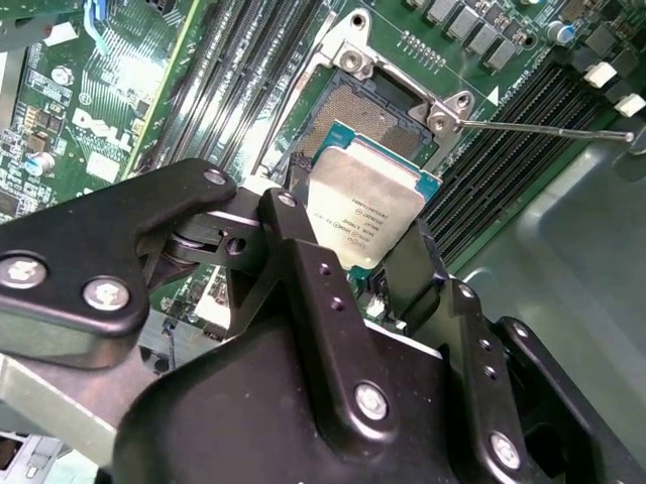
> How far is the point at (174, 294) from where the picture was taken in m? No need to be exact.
around 0.23 m
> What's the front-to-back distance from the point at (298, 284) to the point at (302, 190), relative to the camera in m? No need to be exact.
around 0.05 m
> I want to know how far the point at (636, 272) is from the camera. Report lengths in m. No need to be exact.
around 0.14 m
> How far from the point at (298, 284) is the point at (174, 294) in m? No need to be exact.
around 0.17 m
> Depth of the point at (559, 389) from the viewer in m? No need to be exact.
around 0.10 m
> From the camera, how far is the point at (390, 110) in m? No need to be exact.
around 0.17 m
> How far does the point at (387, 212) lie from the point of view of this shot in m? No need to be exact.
around 0.15 m
